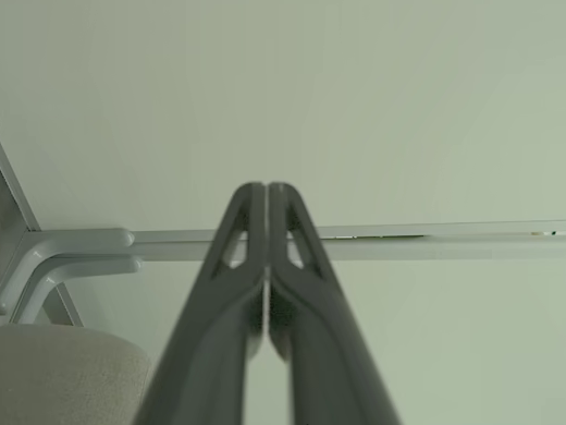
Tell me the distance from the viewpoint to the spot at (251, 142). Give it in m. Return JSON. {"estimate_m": 0.748}
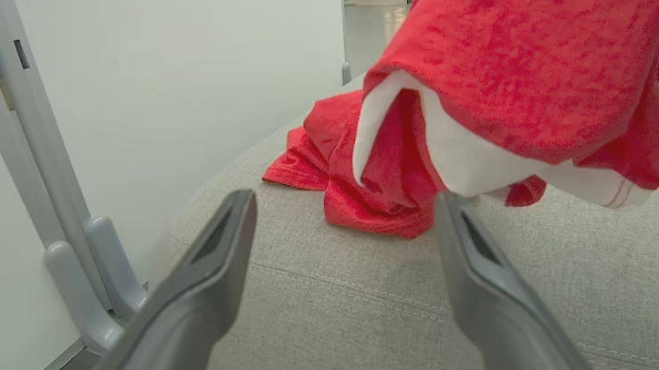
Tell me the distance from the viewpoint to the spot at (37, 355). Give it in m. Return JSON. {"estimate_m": 0.588}
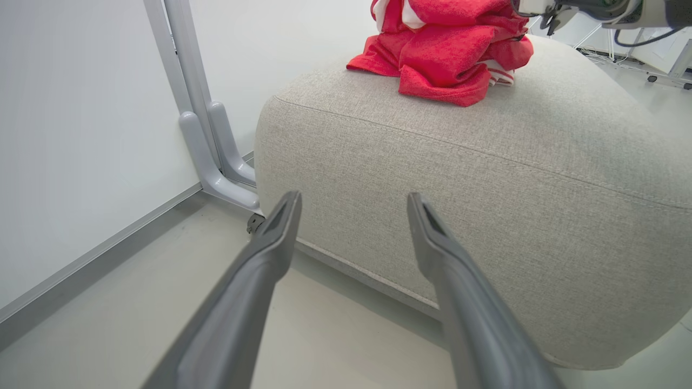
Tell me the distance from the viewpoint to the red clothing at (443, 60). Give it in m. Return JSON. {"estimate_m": 0.272}
